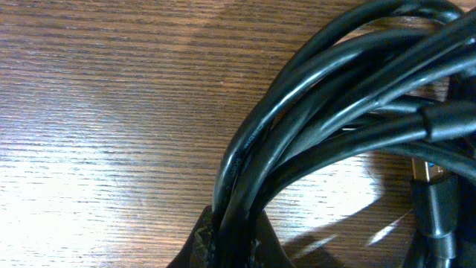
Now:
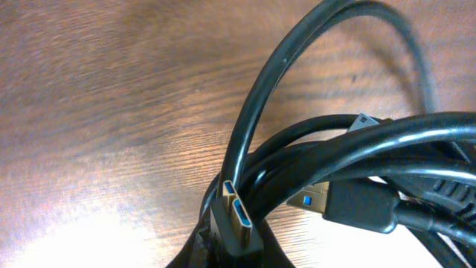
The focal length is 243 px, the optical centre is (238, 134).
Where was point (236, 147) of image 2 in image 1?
moved
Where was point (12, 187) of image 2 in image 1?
out of view
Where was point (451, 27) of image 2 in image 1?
out of view
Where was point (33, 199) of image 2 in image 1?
out of view
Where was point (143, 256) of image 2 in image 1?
[82, 186]
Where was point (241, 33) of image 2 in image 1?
out of view
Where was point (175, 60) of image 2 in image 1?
out of view
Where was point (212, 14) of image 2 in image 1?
out of view
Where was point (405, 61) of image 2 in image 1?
out of view
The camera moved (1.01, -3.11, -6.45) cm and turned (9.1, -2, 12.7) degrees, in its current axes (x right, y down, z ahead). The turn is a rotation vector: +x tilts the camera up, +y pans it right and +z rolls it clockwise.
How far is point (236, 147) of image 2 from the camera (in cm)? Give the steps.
In image 1: it moved, so can't triangulate
Depth by eye: about 9.7 cm
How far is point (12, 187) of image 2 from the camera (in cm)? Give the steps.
In image 1: out of view, so can't triangulate
Depth by eye: about 15.0 cm
